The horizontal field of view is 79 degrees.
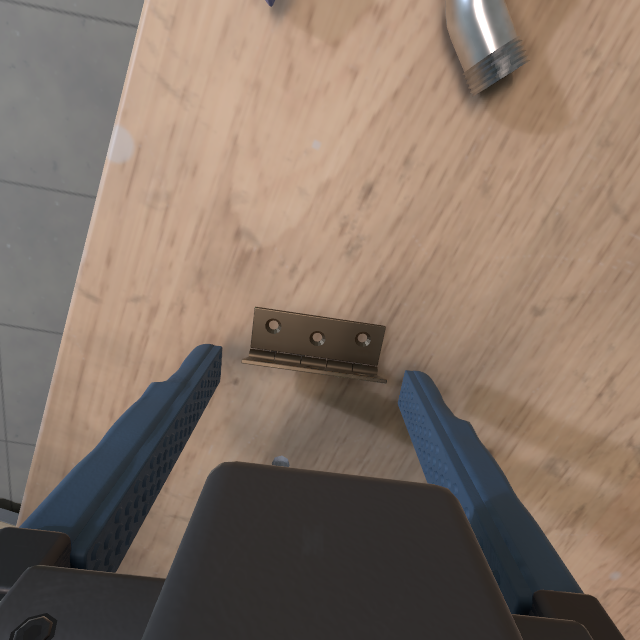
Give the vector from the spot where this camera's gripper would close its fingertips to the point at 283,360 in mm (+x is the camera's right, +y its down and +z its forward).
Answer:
(-14, -4, 21)

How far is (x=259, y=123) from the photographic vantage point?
16.2 cm

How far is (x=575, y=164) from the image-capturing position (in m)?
0.17

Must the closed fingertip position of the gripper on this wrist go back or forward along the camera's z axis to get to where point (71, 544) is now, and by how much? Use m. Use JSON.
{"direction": "back", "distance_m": 0.099}

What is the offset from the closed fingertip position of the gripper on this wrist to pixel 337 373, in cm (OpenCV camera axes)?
(1.1, -0.1, 0.1)

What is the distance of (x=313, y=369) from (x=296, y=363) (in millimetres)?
23

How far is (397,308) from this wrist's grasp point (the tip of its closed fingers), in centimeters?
5.4

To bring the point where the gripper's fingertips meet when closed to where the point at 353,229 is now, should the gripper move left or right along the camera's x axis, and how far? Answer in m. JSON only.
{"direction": "right", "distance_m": 0.019}

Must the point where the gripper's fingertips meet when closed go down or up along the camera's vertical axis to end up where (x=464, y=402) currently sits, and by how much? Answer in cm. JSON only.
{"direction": "down", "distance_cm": 1.9}

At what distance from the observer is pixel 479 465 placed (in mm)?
106

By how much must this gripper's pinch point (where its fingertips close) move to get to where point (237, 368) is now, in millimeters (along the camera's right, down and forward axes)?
(-38, 1, 29)

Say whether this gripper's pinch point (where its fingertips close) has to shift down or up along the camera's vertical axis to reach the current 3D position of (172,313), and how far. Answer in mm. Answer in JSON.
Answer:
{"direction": "up", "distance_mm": 27}

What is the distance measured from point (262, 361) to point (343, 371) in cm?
3.8

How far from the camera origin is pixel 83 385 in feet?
0.65

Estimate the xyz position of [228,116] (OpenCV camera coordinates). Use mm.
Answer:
(-38, -85, 161)

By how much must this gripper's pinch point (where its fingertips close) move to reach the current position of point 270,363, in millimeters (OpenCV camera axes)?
(-18, -5, 0)

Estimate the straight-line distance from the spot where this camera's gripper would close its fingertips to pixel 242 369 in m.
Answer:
0.05

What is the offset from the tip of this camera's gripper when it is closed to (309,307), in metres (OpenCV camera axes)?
(-0.002, -0.030, 0.019)

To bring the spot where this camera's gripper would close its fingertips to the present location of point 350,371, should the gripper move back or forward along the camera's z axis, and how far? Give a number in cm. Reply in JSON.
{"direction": "forward", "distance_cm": 2.0}

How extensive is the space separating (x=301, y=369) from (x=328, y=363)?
0.99 inches
